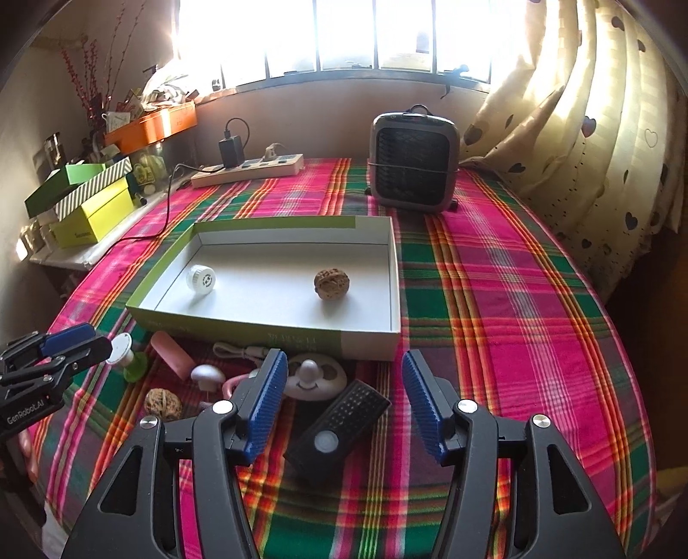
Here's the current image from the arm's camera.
- will need to grip the walnut at (330, 282), how wide is it
Report lengths in centimetres.
- 2.9cm
- How far back from the lens is the walnut at (330, 282) (centimetres)?
- 21.5cm
